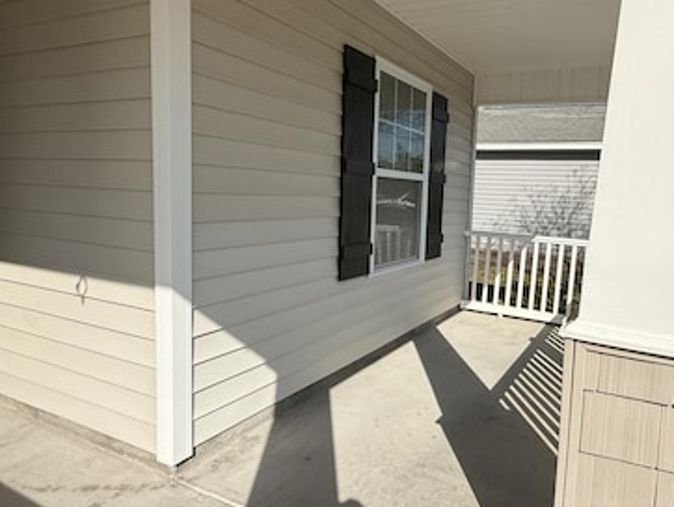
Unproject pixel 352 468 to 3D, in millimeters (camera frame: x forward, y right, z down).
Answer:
(2415, 106, 1017)

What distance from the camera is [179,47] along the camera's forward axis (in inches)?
85.8

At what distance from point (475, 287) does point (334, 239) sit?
3.00 meters

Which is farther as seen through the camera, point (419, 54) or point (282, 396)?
point (419, 54)

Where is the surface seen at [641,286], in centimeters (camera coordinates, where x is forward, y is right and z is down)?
(121, 83, 9)

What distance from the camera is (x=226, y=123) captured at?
8.00 feet

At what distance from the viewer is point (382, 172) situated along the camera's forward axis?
12.3 feet

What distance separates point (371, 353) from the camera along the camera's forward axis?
391 centimetres

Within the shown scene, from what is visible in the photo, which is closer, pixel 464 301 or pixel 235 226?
pixel 235 226

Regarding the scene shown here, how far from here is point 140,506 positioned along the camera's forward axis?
223cm

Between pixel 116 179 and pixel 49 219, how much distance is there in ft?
1.82

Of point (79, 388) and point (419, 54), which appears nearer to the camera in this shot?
point (79, 388)

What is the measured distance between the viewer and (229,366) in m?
2.64

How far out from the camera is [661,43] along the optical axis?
1.14 m

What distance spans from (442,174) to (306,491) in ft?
10.4

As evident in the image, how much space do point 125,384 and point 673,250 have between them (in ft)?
7.70

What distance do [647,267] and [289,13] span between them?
2285 mm

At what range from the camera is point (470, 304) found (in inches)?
223

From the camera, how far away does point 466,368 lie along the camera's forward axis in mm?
3783

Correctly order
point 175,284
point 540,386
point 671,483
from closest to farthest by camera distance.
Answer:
point 671,483 → point 175,284 → point 540,386

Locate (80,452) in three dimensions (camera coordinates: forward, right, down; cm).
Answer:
(267, -116, 93)

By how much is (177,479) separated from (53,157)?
1.62 meters

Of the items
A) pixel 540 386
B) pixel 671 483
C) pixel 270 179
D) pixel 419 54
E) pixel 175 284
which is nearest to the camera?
pixel 671 483
